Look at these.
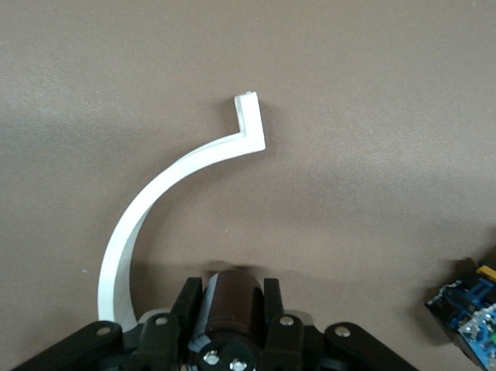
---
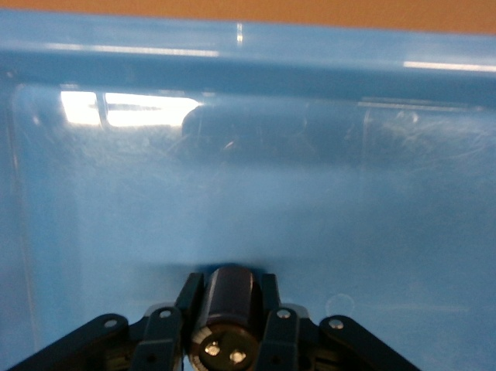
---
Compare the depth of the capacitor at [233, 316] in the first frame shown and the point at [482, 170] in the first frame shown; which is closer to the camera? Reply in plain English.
From the camera's viewpoint, the closer of the capacitor at [233, 316] in the first frame shown and the point at [482, 170] in the first frame shown is the capacitor at [233, 316] in the first frame shown.
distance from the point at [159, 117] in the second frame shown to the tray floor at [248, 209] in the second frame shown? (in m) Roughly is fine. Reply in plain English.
distance from the point at [159, 117] in the second frame shown to the tray floor at [248, 209] in the second frame shown is roughly 0.06 m
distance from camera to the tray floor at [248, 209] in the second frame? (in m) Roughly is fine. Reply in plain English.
The tray floor at [248, 209] in the second frame lies at roughly 0.15 m from the camera.
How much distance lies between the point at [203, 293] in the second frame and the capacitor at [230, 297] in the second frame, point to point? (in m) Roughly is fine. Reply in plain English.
The real-world distance between the point at [203, 293] in the second frame and the capacitor at [230, 297] in the second frame is approximately 0.03 m.
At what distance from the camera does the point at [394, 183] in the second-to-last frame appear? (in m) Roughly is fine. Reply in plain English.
Relative to the camera, the point at [394, 183] in the second-to-last frame sits at a depth of 0.17 m.
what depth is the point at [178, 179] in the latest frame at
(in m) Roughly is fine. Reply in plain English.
The distance from the camera to the point at [178, 179] in the latest frame comes out to 0.15 m.
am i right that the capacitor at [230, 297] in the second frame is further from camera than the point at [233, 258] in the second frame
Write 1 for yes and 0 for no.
0
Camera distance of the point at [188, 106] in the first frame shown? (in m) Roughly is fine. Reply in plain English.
The point at [188, 106] in the first frame shown is at a depth of 0.16 m.
